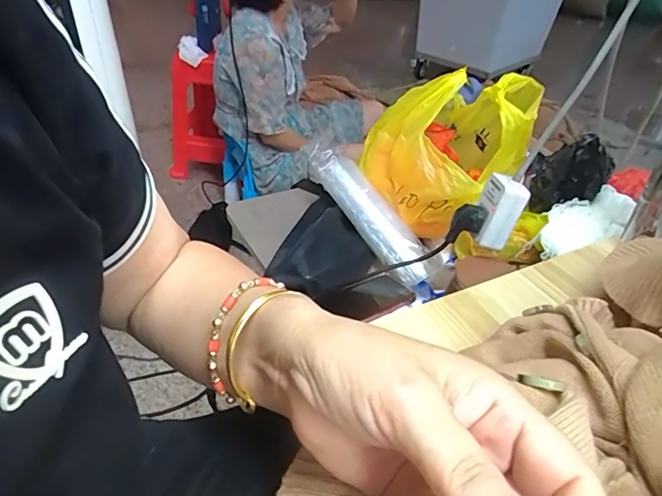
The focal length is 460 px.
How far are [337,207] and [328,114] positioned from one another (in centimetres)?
91.4

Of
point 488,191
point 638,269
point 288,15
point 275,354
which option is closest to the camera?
point 275,354

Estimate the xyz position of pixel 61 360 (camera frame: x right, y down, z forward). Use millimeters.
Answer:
(-106, 44, 182)

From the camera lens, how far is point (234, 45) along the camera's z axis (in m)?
1.230

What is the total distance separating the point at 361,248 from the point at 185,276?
490 mm

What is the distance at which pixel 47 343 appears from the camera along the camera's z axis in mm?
178

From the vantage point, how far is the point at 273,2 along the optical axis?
122.8 cm

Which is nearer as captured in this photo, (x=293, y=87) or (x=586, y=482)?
(x=586, y=482)

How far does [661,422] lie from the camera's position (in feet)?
0.897

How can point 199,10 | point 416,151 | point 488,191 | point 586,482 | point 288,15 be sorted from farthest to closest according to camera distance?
point 199,10 > point 288,15 > point 416,151 > point 488,191 > point 586,482

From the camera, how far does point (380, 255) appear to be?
2.474ft

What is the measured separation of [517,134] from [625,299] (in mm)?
312

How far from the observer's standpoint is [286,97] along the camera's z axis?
1357mm

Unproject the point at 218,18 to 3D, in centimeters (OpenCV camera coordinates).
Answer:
(-43.4, -88.5, 178.2)

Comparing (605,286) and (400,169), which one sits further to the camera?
(400,169)

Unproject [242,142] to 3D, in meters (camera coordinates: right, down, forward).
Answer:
(-0.267, -0.316, 1.391)

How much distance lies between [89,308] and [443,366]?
0.152 meters

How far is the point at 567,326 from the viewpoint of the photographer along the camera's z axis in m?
0.370

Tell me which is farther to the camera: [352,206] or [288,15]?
[288,15]

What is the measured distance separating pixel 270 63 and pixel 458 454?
4.109 ft

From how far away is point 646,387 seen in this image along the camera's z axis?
0.292m

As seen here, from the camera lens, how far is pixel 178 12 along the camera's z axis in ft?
5.602

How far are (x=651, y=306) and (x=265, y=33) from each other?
1.111 metres
